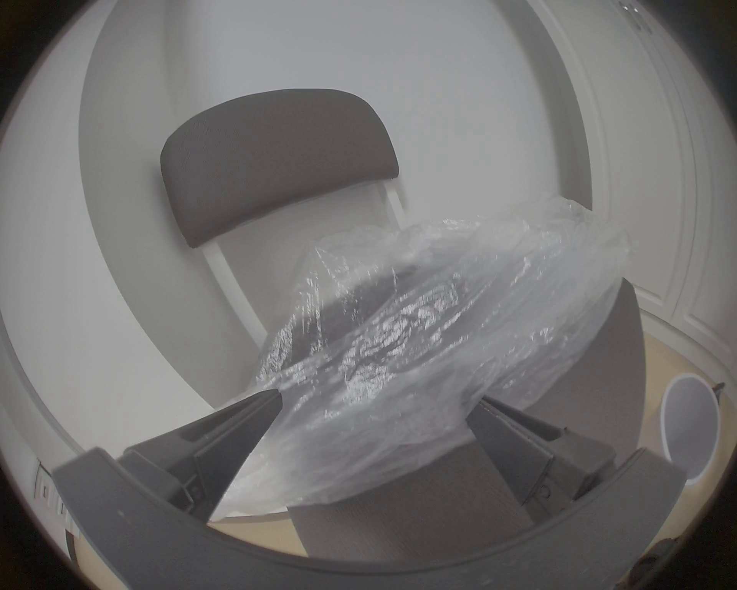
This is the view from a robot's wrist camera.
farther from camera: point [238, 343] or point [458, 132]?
Point [458, 132]
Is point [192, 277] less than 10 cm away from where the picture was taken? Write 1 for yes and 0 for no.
0
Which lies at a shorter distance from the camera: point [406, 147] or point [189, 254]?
Point [189, 254]
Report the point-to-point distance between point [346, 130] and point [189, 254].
Roughly 31.0 cm
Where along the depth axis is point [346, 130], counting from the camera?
Roughly 27.3 cm
